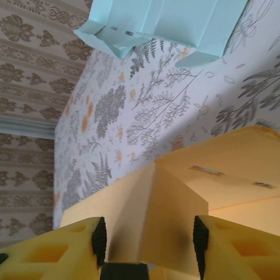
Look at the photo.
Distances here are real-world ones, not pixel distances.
Prompt: What's the straight distance from pixel 220,61 over to pixel 96,234? Tell me briefly.
Response: approx 18.4 cm

Prompt: How far off is pixel 96,234 from whoever took this picture? Tell me briefly.
Response: 7.8 cm from the camera.

Prompt: For this image, determine the depth of pixel 134,73. Tell me briefly.
Response: Somewhere near 34.2 cm.

Prompt: Pixel 143,187 is how far from the camera? Tell me briefly.
Response: About 9.5 cm from the camera.

Prompt: Roughly how far is pixel 183,193 from pixel 5,152 in the actual scene? Tell me briefly.
Response: I'd say 76.9 cm.

Prompt: Pixel 196,26 is how far from the camera? Tell me briefly.
Response: 23.4 cm, roughly.

Prompt: Which one's further back, pixel 5,152 or pixel 220,61? Tell me briefly.
Response: Pixel 5,152 sits farther back.

Prompt: Give me the range from the camera to pixel 183,193. Tell me briefly.
Response: 10.6 cm, roughly.

